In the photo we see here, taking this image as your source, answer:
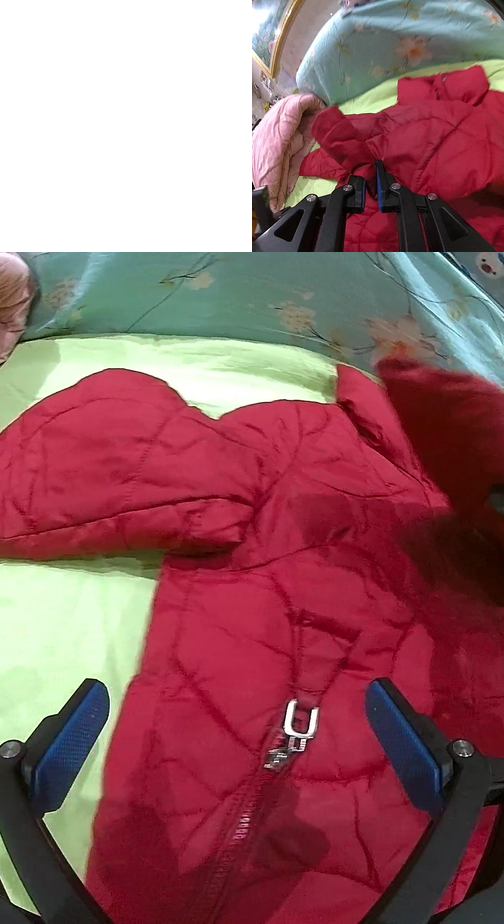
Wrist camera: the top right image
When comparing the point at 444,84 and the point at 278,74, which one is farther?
the point at 278,74

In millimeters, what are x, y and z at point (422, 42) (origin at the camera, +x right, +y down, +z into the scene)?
(126, -231, 253)

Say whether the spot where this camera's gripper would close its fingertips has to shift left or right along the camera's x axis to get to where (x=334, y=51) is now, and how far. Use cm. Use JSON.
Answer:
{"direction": "left", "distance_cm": 14.3}

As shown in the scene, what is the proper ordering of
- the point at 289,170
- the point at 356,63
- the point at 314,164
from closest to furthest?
the point at 356,63, the point at 314,164, the point at 289,170

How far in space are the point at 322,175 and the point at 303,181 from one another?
0.20 metres

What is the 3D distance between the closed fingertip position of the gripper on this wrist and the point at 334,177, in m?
0.23

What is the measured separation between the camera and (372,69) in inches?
15.29

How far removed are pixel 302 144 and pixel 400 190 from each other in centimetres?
65.5

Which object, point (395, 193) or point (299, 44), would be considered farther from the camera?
point (299, 44)

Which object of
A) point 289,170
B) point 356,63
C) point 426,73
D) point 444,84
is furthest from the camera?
point 289,170

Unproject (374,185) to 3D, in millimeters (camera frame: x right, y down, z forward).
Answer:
(-3, 50, 91)

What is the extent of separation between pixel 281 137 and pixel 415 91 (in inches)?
22.93

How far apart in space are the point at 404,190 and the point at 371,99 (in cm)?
41.0

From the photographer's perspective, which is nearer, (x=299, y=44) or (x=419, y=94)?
(x=419, y=94)

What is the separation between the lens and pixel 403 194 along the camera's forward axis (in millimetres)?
63

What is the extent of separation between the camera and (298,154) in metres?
0.54

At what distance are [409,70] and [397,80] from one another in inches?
2.20

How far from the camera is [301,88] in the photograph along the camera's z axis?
1.916 feet

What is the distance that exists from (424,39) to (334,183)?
507 millimetres

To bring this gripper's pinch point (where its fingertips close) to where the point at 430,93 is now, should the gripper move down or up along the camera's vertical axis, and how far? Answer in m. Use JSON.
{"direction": "up", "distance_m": 0.123}

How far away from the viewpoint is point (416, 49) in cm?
28.0

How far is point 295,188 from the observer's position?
455 mm

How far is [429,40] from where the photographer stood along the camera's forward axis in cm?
23.9

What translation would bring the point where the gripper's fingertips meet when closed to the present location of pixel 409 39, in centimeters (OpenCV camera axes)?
(9.9, -28.3, 13.3)

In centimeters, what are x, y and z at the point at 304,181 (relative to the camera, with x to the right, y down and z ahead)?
(-35.4, 26.4, 45.2)

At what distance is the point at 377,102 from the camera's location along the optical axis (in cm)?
43.7

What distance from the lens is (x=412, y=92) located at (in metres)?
0.29
